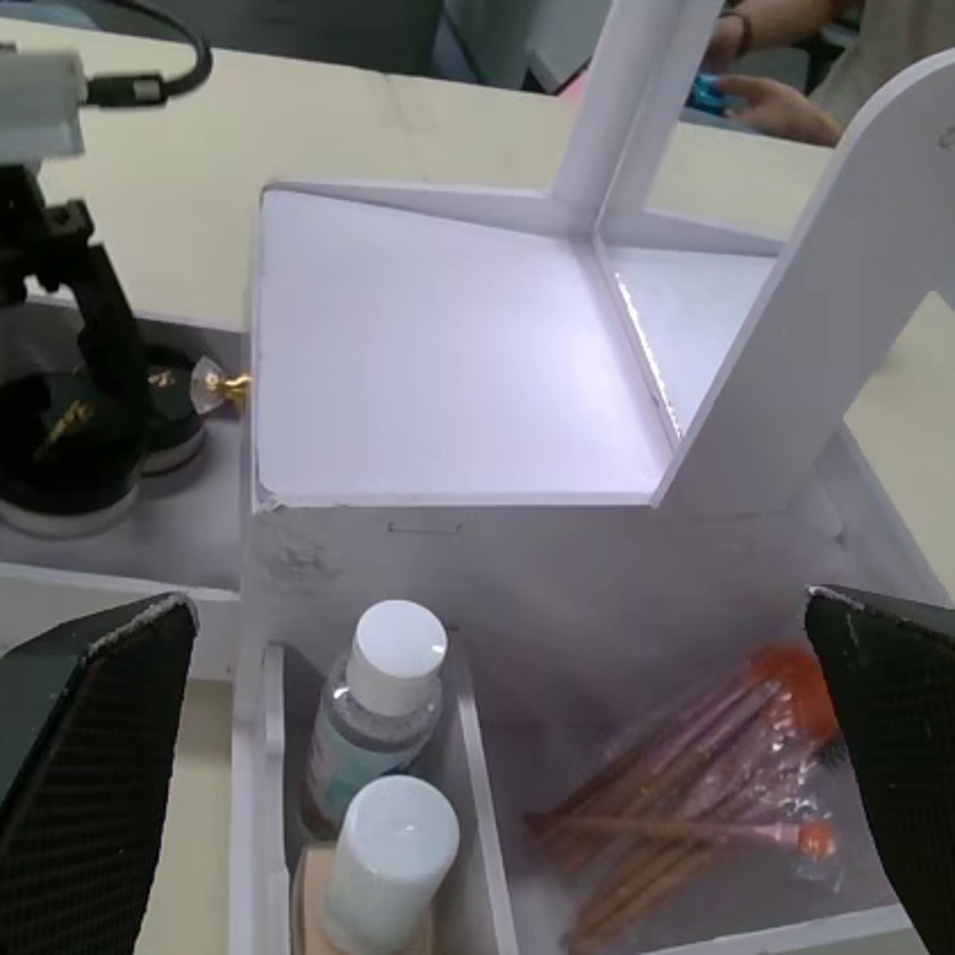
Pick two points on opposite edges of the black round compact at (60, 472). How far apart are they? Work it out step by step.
Physical span ≈ 5.9 cm
Edges: (60, 374), (60, 535)
Span in pixels = 535 − 374 = 161 px
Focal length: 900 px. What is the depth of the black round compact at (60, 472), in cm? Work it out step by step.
Depth = focal length × physical span ÷ span in pixels = 900 × 5.9 ÷ 161 = 33.0 cm
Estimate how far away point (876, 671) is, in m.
0.089
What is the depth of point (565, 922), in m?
0.281
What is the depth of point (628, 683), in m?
0.307
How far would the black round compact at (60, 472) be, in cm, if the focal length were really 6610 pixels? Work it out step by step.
Depth = focal length × physical span ÷ span in pixels = 6610 × 5.9 ÷ 161 = 242.2 cm
